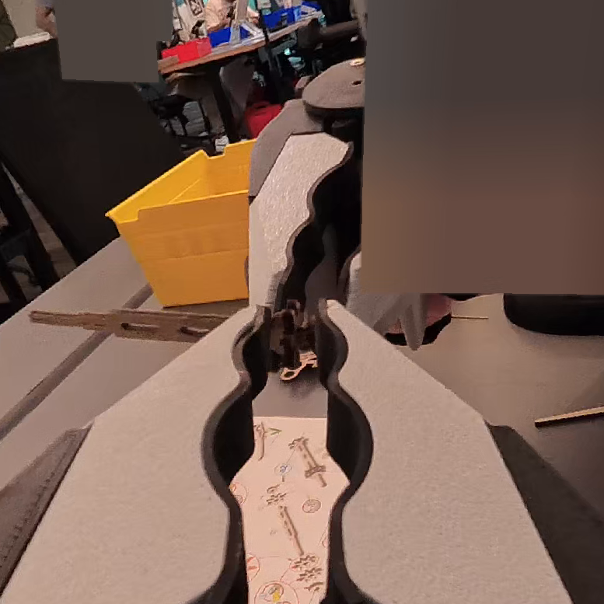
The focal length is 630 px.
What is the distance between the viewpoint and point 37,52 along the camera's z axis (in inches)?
43.97

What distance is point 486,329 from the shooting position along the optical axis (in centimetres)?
43.4

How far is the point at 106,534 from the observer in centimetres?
7.5

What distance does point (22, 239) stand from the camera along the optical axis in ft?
8.019

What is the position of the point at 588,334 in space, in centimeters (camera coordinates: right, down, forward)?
(18.1, 2.4, 39.9)

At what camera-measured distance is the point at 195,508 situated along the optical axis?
0.260ft

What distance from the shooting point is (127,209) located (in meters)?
0.597

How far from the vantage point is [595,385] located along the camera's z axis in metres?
0.351

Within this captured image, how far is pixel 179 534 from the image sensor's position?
75 millimetres

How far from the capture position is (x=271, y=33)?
16.514 ft
